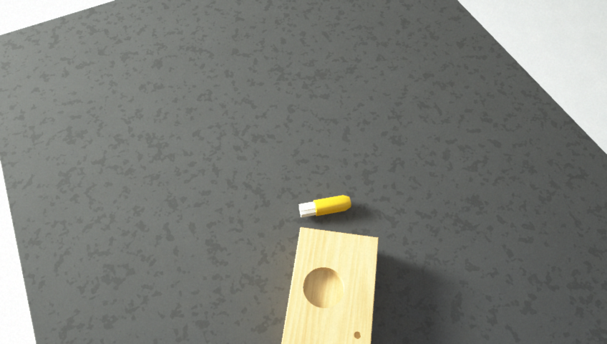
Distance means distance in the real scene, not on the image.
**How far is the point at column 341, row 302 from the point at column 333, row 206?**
Approx. 0.10 meters.

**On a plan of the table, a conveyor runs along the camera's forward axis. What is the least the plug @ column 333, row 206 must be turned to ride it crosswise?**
Approx. 11 deg.

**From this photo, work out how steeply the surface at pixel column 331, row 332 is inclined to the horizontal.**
Approx. 0 deg.

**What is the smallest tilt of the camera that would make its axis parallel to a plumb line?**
Approx. 31 deg.

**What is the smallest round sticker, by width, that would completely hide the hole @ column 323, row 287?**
Approx. 0.04 meters.

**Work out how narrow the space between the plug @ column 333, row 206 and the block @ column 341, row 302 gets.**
Approx. 0.02 meters.

